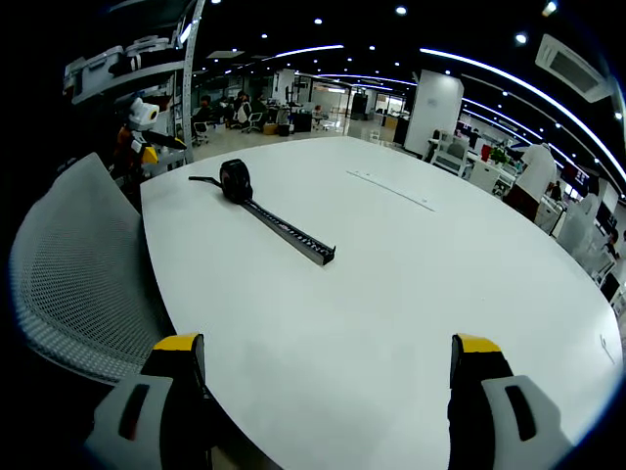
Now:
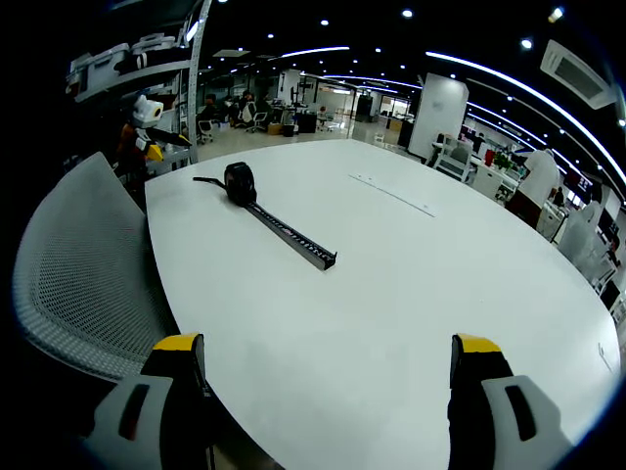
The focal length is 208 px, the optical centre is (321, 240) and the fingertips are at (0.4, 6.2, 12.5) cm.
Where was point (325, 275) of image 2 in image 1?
[324, 271]
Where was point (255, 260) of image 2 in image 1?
[252, 257]
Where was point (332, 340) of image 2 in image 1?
[332, 338]
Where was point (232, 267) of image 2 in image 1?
[229, 265]
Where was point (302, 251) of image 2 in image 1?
[300, 246]
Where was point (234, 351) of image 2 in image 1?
[233, 351]
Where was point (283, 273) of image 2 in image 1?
[281, 270]
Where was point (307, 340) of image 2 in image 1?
[307, 338]
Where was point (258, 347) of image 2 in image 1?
[258, 346]
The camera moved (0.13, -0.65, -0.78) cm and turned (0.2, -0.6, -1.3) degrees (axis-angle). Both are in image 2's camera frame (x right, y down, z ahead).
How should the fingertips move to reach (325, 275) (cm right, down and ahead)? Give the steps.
Same point in image 1: (324, 271)
Lens distortion: small
Without the rotation = (324, 271) rotated by (-0.2, 0.6, 1.3) degrees = (325, 272)
Disparity in y = 272 - 275 = -3 px, too small to triangulate
Estimated depth: about 31.0 cm
Right of the camera = (x - centre x) * depth / focal length = (325 - 321) * 31.0 / 208 = 0.6 cm
Down from the camera = (y - centre y) * depth / focal length = (275 - 240) * 31.0 / 208 = 5.2 cm
From the fingertips = (right, down, depth) - fingertips = (0.6, 5.2, 31.0) - (0.4, 6.2, 12.5) = (0.2, -1.0, 18.5) cm
Between the fingers? no
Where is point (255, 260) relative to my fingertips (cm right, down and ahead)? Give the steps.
Same point in image 1: (252, 257)
Lens distortion: small
Without the rotation = (252, 257) rotated by (-0.2, 0.6, 1.3) degrees = (254, 256)
Disparity in y = 256 - 260 = -4 px, too small to triangulate
Estimated depth: about 31.5 cm
Right of the camera: about -10.3 cm
Down from the camera: about 3.2 cm
From the fingertips = (right, down, depth) - fingertips = (-10.3, 3.2, 31.5) - (0.4, 6.2, 12.5) = (-10.7, -3.0, 19.0) cm
Between the fingers? no
